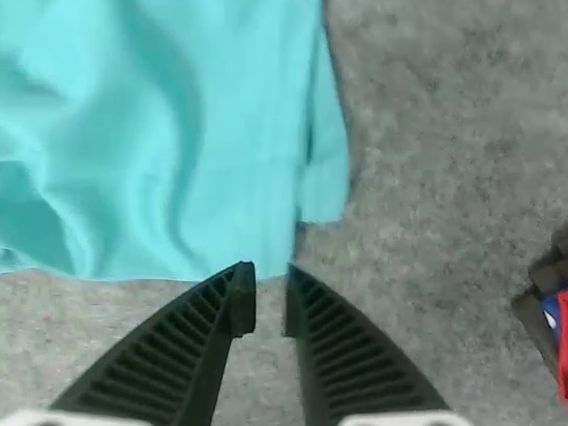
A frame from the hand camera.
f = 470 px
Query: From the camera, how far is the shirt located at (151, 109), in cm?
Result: 20.1 centimetres
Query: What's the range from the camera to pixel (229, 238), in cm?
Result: 21.2 centimetres
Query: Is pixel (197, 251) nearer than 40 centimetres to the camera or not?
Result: Yes
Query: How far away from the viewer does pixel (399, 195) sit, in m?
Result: 0.215 metres
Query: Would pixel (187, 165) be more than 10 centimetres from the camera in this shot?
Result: Yes
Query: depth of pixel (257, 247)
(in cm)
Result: 21.3 centimetres
